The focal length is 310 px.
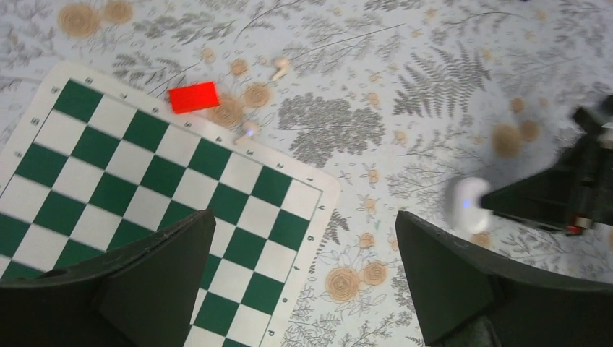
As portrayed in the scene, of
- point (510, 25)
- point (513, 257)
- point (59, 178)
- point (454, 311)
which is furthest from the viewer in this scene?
point (510, 25)

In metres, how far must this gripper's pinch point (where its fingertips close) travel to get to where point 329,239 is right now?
0.219

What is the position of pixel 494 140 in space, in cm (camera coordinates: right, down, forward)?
(24.9, -4.8, 41.3)

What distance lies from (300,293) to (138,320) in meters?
0.282

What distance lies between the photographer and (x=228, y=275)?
334mm

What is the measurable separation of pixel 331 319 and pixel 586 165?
0.306 meters

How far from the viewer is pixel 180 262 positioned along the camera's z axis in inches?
4.31

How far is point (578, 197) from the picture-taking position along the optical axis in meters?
0.305

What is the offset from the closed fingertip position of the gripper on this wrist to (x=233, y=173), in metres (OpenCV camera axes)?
(-0.080, -0.022, 0.196)

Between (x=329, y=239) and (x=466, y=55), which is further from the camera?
(x=466, y=55)

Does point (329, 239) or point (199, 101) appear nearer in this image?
point (199, 101)

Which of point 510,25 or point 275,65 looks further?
point 510,25

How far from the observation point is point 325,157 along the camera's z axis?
368 millimetres

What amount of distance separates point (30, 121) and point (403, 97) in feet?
1.358

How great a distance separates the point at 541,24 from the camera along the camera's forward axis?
44.7 cm

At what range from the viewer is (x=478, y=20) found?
0.427m

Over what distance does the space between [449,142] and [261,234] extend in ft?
0.869

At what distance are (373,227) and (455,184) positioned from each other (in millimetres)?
124

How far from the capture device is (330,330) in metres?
0.350

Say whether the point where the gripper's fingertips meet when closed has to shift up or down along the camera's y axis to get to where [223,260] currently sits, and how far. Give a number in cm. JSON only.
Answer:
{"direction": "down", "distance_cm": 7.2}

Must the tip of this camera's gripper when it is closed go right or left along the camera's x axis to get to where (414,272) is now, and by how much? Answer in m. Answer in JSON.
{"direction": "right", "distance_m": 0.044}

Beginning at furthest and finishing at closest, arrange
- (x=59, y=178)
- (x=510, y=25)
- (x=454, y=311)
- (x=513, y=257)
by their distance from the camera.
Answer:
(x=510, y=25) → (x=513, y=257) → (x=59, y=178) → (x=454, y=311)

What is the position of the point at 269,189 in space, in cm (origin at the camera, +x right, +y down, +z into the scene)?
(-4.4, 1.4, 35.1)

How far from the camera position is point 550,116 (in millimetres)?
434

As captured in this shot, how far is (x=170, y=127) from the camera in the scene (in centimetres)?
33.8

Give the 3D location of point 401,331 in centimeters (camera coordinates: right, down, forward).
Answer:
(11.0, 18.3, 36.4)

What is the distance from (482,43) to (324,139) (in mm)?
268
